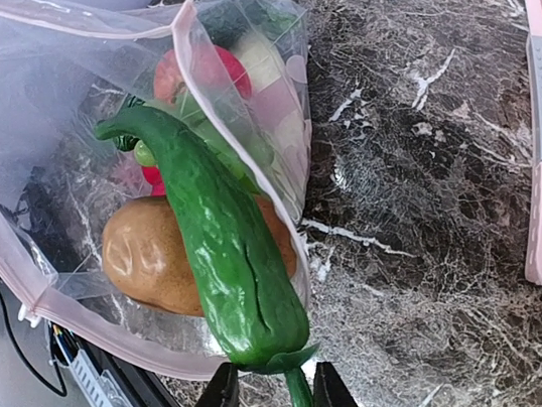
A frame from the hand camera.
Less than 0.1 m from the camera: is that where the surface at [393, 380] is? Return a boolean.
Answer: False
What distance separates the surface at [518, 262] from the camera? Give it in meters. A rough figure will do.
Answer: 0.19 m.
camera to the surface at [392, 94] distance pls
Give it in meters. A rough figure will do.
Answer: 0.26 m.
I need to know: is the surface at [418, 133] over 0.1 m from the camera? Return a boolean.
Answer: True
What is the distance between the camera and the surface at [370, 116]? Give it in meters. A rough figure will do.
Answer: 0.27 m.
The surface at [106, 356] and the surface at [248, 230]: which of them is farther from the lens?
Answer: The surface at [106, 356].
